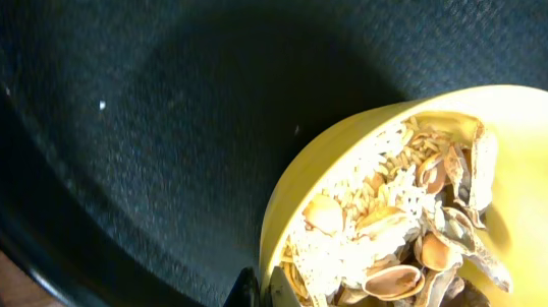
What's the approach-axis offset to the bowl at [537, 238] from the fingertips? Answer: roughly 3 centimetres
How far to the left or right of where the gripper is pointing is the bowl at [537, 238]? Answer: 10 centimetres to the right
